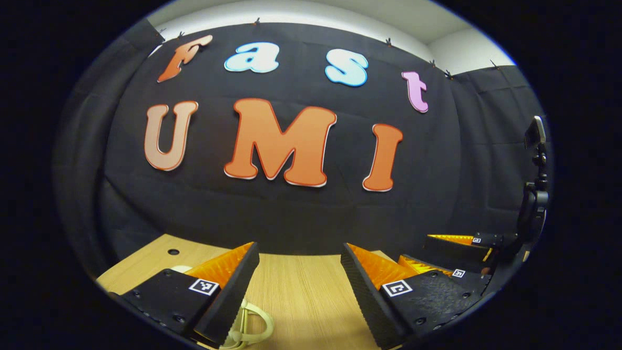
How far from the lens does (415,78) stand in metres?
0.660

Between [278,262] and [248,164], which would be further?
[278,262]

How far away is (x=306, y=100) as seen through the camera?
22.74 inches

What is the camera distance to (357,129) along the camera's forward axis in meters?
0.636

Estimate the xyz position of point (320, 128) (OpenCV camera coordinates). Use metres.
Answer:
(0.038, -0.195, 0.601)

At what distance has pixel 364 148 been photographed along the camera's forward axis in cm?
65.2

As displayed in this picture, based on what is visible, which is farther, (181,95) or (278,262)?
(278,262)

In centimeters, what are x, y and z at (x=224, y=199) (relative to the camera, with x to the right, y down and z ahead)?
(-32.7, 10.7, 57.5)

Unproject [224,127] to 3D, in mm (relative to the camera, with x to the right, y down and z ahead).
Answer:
(-308, -195, 527)

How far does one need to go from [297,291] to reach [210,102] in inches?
34.79

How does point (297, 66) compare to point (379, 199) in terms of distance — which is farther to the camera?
point (379, 199)

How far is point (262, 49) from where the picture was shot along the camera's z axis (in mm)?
500

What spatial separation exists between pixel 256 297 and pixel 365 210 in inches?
23.65

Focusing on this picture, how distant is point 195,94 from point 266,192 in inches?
21.27

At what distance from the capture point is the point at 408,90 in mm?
668

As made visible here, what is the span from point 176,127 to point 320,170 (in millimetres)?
608

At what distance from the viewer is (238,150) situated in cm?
54.9

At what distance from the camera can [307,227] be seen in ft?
2.207

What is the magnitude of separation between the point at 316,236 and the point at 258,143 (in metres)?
0.499

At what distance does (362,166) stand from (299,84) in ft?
1.463

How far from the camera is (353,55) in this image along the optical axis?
0.583m
